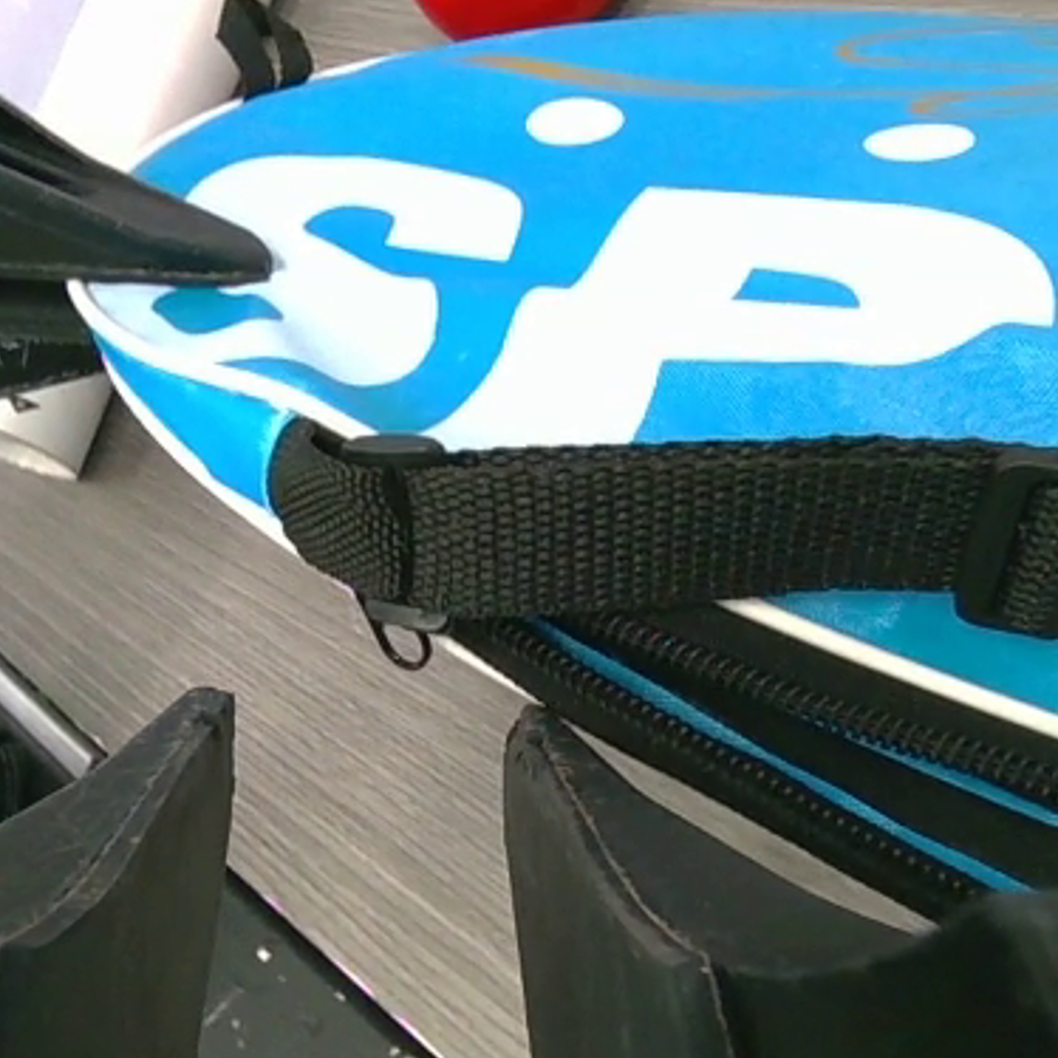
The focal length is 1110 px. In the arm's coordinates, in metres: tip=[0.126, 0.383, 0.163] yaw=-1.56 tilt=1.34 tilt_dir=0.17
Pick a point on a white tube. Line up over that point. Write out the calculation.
White tube: at (142, 63)
Where the gripper would land: (724, 884)
Gap right in the image ~ -0.162 m
Gap up in the image ~ 0.310 m
Image right, in the arm's axes = (cos(yaw), sin(yaw)) = (cos(-1.56), sin(-1.56)) = (0.011, -1.000)
Image up, in the arm's axes = (-sin(yaw), cos(yaw)) = (1.000, 0.011)
Move = gap right * image right + gap up * image up = -0.162 * (0.011, -1.000) + 0.310 * (1.000, 0.011) = (0.308, 0.165) m
Goal = tip + move = (0.126, 0.383) + (0.308, 0.165) = (0.434, 0.548) m
Distance to move = sqrt(0.308**2 + 0.165**2) = 0.349 m
Lined up to begin with (within 0.02 m)? 0.349 >= 0.02, so no
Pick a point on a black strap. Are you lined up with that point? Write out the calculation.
Black strap: at (1048, 541)
Where the gripper would land: (724, 884)
Gap right in the image ~ 0.083 m
Gap up in the image ~ 0.006 m
Image right, in the arm's axes = (cos(yaw), sin(yaw)) = (cos(-1.56), sin(-1.56)) = (0.011, -1.000)
Image up, in the arm's axes = (-sin(yaw), cos(yaw)) = (1.000, 0.011)
Move = gap right * image right + gap up * image up = 0.083 * (0.011, -1.000) + 0.006 * (1.000, 0.011) = (0.007, -0.083) m
Goal = tip + move = (0.126, 0.383) + (0.007, -0.083) = (0.133, 0.300) m
Distance to move = sqrt(0.007**2 + (-0.083)**2) = 0.083 m
Lined up (within 0.02 m)? 0.083 >= 0.02, so no
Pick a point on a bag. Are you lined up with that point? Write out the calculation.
Bag: at (785, 380)
Where the gripper would land: (724, 884)
Gap right in the image ~ 0.057 m
Gap up in the image ~ 0.047 m
Image right, in the arm's axes = (cos(yaw), sin(yaw)) = (cos(-1.56), sin(-1.56)) = (0.011, -1.000)
Image up, in the arm's axes = (-sin(yaw), cos(yaw)) = (1.000, 0.011)
Move = gap right * image right + gap up * image up = 0.057 * (0.011, -1.000) + 0.047 * (1.000, 0.011) = (0.048, -0.056) m
Goal = tip + move = (0.126, 0.383) + (0.048, -0.056) = (0.174, 0.327) m
Distance to move = sqrt(0.048**2 + (-0.056)**2) = 0.074 m
Lined up (within 0.02 m)? 0.074 >= 0.02, so no
